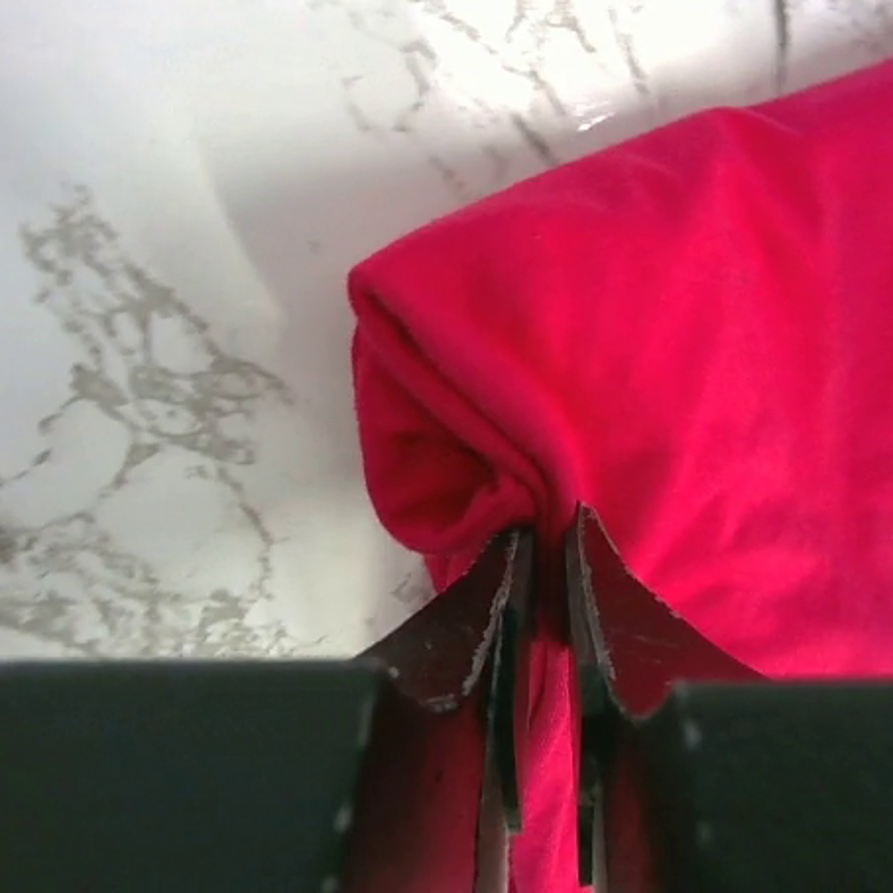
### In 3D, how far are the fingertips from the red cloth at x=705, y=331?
Approximately 5.2 centimetres.

